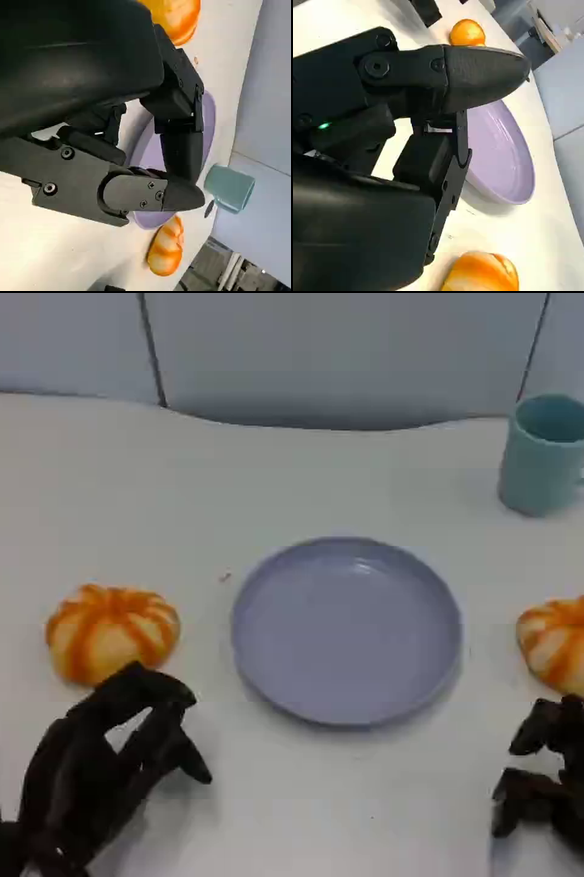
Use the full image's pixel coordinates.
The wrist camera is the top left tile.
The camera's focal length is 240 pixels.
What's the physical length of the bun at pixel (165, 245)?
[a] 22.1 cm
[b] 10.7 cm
b
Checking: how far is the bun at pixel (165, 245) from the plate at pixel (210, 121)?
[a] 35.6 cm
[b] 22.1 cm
b
